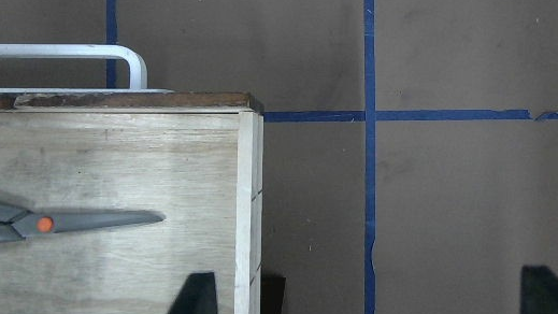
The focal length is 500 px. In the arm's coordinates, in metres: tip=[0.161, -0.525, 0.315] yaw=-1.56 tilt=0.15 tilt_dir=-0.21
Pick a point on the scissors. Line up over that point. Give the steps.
Scissors: at (6, 223)
Spot straight below the gripper: (334, 171)
Gap right in the picture ≈ -0.234 m
Gap up in the picture ≈ -0.016 m
Picture right, in the arm's axes = (cos(yaw), sin(yaw)) = (cos(-1.56), sin(-1.56)) = (0.011, -1.000)
Picture up, in the arm's axes = (-sin(yaw), cos(yaw)) = (1.000, 0.011)
Move = gap right * picture right + gap up * picture up = -0.234 * (0.011, -1.000) + (-0.016) * (1.000, 0.011) = (-0.019, 0.234) m
Target = tip + move = (0.161, -0.525) + (-0.019, 0.234) = (0.142, -0.291) m
Length of the move = sqrt((-0.019)^2 + 0.234^2) = 0.235 m
Lined up before moving (within 0.02 m)? 0.235 >= 0.02, so no
